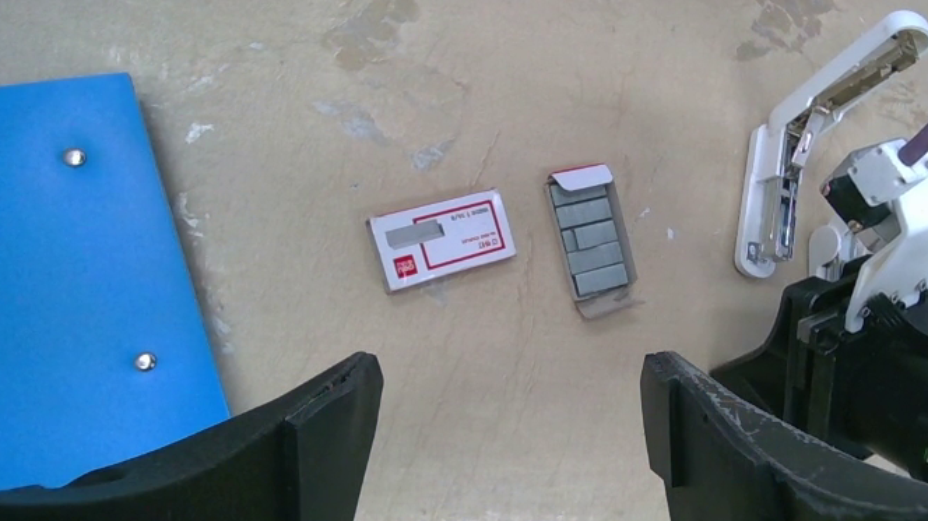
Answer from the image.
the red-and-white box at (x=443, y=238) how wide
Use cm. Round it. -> Approximately 4 cm.
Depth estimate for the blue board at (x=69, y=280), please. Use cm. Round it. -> Around 24 cm.
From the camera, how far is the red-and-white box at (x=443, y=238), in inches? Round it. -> Estimated at 12 in.
